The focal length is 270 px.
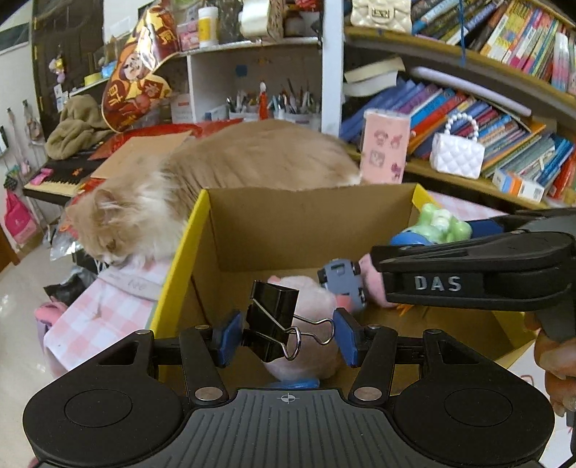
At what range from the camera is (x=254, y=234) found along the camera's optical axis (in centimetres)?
29.6

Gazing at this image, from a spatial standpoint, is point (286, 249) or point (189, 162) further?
point (189, 162)

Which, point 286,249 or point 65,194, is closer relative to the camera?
point 286,249

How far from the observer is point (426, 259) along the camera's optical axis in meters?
0.095

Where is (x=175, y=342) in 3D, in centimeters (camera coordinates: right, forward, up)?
(-4.2, 8.9, -4.0)

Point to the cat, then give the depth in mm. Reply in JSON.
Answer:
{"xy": [239, 158], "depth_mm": 404}

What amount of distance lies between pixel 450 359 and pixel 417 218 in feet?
0.748

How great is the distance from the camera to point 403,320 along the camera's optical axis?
258 millimetres

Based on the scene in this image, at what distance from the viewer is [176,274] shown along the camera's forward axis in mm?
168

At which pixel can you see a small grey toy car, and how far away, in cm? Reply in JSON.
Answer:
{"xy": [343, 285], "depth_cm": 25.5}

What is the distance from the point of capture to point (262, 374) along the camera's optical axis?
0.708 ft

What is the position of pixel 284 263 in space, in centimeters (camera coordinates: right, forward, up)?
(-0.4, 32.3, -3.5)

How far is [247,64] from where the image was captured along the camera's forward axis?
0.792 metres

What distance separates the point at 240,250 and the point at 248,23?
43.6cm

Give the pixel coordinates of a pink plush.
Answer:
[306,300]

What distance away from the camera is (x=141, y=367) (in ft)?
0.210

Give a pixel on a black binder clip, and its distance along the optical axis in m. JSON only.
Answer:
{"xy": [275, 320], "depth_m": 0.123}

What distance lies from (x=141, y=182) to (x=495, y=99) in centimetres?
70.2

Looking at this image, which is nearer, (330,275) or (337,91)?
(330,275)

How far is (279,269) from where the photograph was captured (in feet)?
1.078

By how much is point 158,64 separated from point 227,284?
2.162 feet

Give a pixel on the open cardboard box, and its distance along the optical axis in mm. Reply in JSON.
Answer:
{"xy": [313, 216], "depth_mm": 289}
